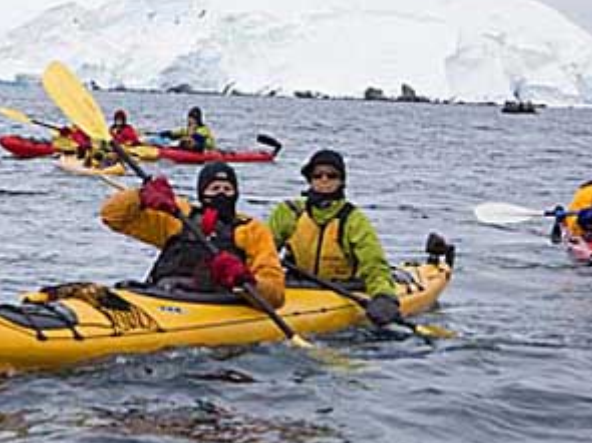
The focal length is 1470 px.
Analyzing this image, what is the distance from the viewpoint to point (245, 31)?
7529cm

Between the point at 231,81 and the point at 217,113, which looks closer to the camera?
the point at 217,113

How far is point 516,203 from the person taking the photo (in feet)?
71.5

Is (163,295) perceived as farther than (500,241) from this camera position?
No

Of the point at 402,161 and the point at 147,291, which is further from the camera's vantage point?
the point at 402,161

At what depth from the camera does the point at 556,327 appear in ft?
34.7

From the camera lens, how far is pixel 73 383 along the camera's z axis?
294 inches

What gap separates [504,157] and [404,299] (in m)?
25.8

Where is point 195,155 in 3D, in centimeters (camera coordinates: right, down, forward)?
(-174, -115, 2556)

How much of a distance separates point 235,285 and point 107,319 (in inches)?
35.7

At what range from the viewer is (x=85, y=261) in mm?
12862

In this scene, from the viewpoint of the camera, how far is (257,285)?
8.58 meters

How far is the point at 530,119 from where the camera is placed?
77.3m

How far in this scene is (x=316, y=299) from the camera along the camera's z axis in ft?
30.3

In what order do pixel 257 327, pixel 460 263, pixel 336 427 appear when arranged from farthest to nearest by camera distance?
pixel 460 263 → pixel 257 327 → pixel 336 427

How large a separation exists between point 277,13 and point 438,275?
67.3 m

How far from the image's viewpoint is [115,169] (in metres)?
21.1

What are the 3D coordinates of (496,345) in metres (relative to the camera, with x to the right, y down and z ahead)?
(1.29, 0.80, 9.71)

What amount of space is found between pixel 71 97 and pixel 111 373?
3.67m

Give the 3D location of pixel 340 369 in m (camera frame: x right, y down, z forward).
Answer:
(0.25, 0.84, 8.49)

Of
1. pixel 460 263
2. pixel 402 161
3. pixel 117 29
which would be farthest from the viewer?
pixel 117 29

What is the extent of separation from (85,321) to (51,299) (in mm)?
337

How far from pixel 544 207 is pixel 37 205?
744 cm
